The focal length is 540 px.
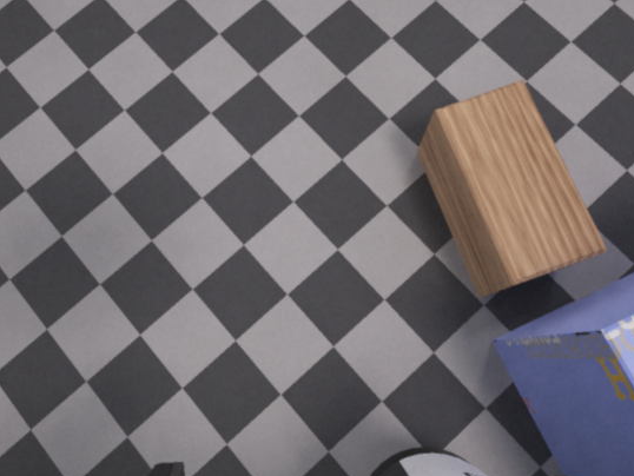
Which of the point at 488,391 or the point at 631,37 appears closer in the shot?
the point at 488,391

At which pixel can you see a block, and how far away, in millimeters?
(506,190), 193 millimeters

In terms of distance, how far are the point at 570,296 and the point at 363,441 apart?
10.6cm

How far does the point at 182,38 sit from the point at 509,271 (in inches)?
7.37

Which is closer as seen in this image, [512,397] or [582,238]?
[582,238]

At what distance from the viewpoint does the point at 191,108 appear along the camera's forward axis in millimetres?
252

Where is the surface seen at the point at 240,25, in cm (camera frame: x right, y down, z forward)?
(-3.7, -10.4, 26.1)

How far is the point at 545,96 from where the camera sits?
24.9 centimetres

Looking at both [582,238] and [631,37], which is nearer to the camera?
[582,238]

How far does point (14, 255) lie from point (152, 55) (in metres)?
0.114

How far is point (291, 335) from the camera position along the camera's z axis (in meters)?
0.229

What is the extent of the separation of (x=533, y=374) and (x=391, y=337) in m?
0.057

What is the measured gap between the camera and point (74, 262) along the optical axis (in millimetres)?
238

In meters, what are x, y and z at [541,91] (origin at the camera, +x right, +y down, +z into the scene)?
(0.103, -0.068, 0.250)

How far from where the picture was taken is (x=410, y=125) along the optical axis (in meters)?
0.248

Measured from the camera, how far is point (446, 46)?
0.256m

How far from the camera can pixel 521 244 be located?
18.9 centimetres

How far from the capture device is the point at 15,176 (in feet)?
0.811
